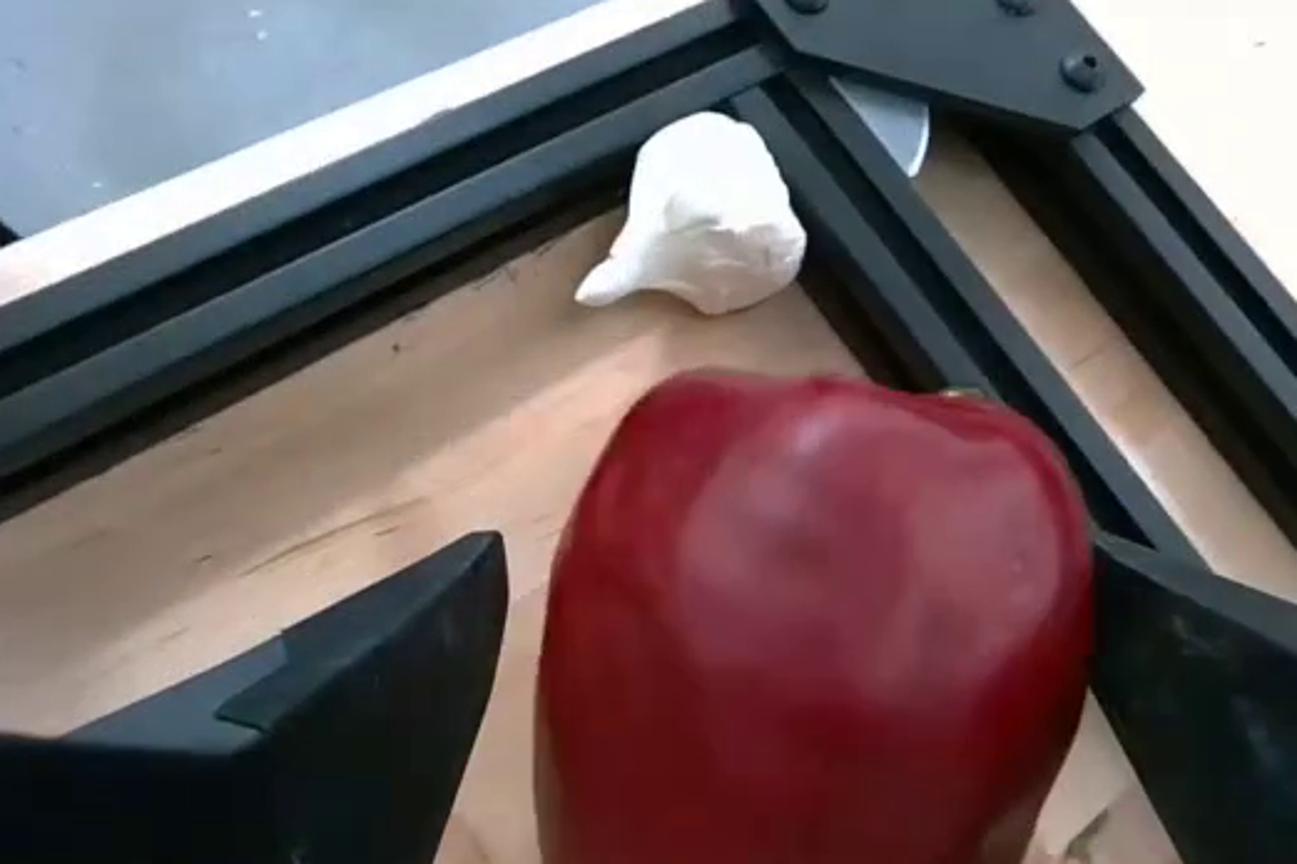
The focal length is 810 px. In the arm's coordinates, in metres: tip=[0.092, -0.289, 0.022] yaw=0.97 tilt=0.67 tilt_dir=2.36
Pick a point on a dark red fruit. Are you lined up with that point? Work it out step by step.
Dark red fruit: pixel (812, 651)
Spot straight below the gripper: (807, 566)
Offset right in the image ~ -0.006 m
Offset up in the image ~ -0.011 m
Image right, in the arm's axes = (cos(yaw), sin(yaw)) = (cos(0.97), sin(0.97)) = (0.565, 0.825)
Image up, in the arm's axes = (-sin(yaw), cos(yaw)) = (-0.825, 0.565)
Move = offset right * image right + offset up * image up = -0.006 * (0.565, 0.825) + (-0.011) * (-0.825, 0.565) = (0.006, -0.011) m
Target = tip + move = (0.092, -0.289) + (0.006, -0.011) = (0.098, -0.300) m
Distance to move = sqrt(0.006**2 + (-0.011)**2) = 0.013 m
Lined up (within 0.02 m)? 0.013 < 0.02, so yes
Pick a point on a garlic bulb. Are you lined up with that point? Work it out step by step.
Garlic bulb: pixel (698, 215)
Spot straight below the gripper: (807, 566)
Offset right in the image ~ -0.015 m
Offset up in the image ~ 0.060 m
Image right, in the arm's axes = (cos(yaw), sin(yaw)) = (cos(0.97), sin(0.97)) = (0.565, 0.825)
Image up, in the arm's axes = (-sin(yaw), cos(yaw)) = (-0.825, 0.565)
Move = offset right * image right + offset up * image up = -0.015 * (0.565, 0.825) + 0.060 * (-0.825, 0.565) = (-0.058, 0.022) m
Target = tip + move = (0.092, -0.289) + (-0.058, 0.022) = (0.034, -0.267) m
Distance to move = sqrt((-0.058)**2 + 0.022**2) = 0.062 m
Lined up (within 0.02 m)? 0.062 >= 0.02, so no
